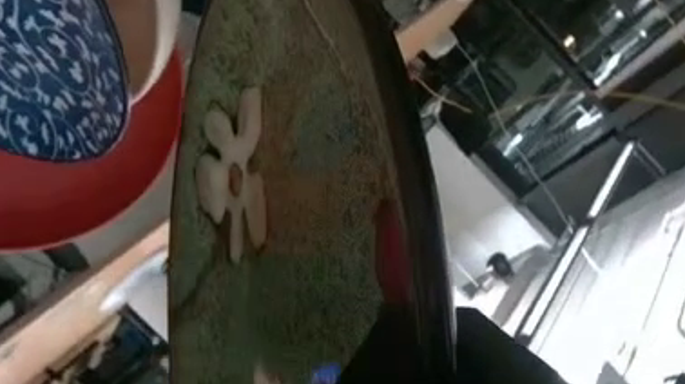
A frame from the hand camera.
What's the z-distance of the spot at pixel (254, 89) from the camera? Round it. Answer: 18 cm.
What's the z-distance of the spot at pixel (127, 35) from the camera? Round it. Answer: 25 cm.
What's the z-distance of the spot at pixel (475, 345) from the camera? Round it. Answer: 8 cm.
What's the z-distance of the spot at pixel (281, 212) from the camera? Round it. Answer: 17 cm.
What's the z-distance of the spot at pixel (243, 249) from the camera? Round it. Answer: 19 cm.
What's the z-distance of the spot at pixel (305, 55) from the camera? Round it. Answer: 15 cm.
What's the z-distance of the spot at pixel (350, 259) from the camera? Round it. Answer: 13 cm.
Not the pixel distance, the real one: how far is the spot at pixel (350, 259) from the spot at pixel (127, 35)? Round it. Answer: 16 cm.
